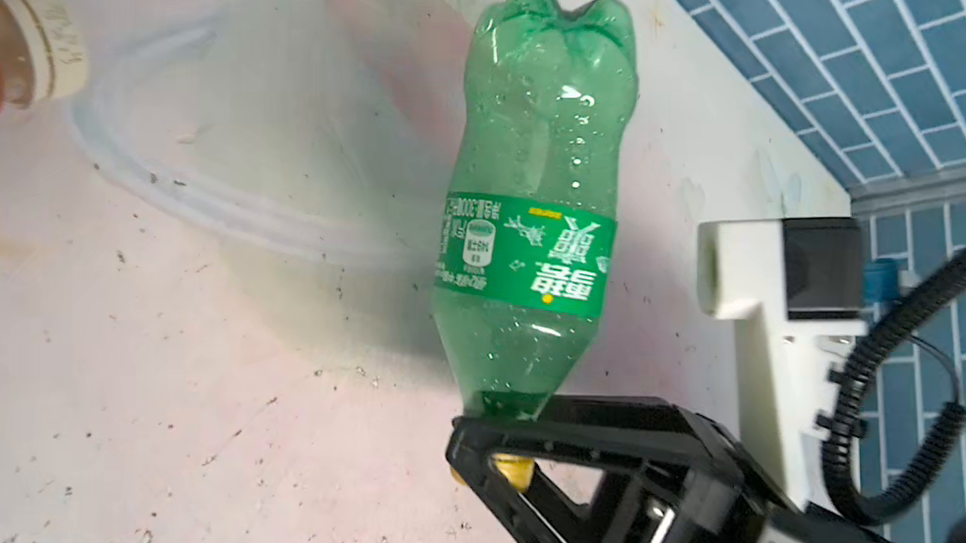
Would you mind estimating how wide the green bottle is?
0.054 metres.
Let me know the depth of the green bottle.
0.206 metres.
